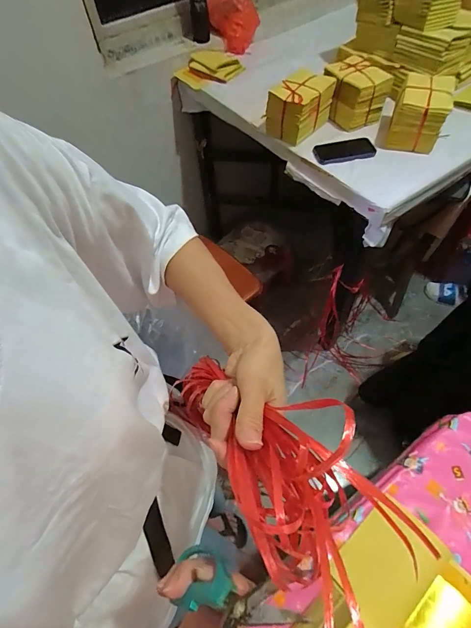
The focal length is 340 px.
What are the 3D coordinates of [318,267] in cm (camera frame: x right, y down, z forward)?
(40.3, -22.9, 166.2)

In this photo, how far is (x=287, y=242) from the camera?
5.677 ft

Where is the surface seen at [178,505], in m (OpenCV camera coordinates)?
(-0.073, 0.245, 0.436)

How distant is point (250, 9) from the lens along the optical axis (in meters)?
1.280

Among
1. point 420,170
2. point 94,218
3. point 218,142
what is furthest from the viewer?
point 218,142

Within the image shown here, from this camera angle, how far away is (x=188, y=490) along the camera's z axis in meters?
0.452

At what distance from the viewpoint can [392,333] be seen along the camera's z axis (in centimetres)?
154.5

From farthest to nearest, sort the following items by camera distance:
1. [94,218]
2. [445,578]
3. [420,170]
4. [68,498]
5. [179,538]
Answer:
[420,170] → [445,578] → [179,538] → [94,218] → [68,498]

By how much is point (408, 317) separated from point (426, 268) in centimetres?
35.4

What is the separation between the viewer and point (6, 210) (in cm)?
21.5

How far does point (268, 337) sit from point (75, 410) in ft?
0.583

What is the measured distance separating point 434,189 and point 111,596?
105.6 cm

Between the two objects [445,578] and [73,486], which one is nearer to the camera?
[73,486]

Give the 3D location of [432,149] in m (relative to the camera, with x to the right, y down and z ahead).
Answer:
(0.522, -0.435, 0.903)

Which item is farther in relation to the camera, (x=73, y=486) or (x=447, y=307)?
(x=447, y=307)

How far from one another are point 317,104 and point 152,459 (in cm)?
97.4

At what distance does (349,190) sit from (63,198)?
77.9 centimetres

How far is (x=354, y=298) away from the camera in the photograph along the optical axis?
1.480m

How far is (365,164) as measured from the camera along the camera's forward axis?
3.000 ft

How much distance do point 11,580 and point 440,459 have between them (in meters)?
0.643

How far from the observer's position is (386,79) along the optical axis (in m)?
0.912

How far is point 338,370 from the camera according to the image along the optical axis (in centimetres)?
148.0

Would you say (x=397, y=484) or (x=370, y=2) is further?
(x=370, y=2)
